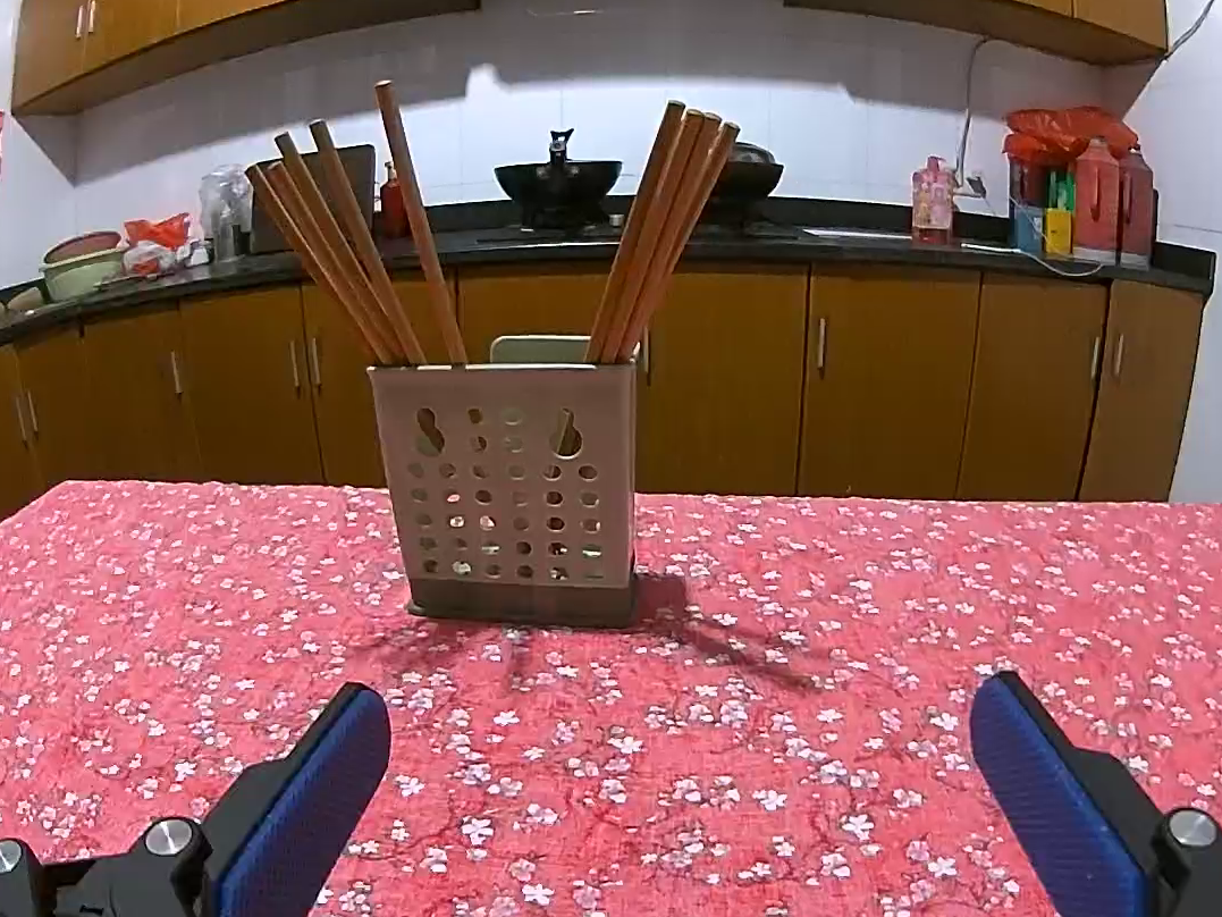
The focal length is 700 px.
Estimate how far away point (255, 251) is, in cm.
179.5
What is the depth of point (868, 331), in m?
1.511
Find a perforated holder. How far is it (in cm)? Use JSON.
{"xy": [510, 465], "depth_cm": 34.0}
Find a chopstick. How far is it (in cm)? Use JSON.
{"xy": [345, 203], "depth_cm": 27.0}
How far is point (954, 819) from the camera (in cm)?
24.2
